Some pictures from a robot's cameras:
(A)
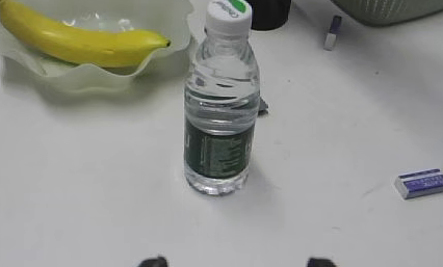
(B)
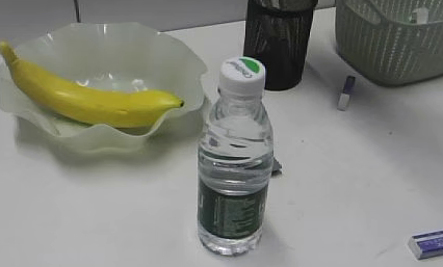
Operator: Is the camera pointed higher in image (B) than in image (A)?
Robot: yes
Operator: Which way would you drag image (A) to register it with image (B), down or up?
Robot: down
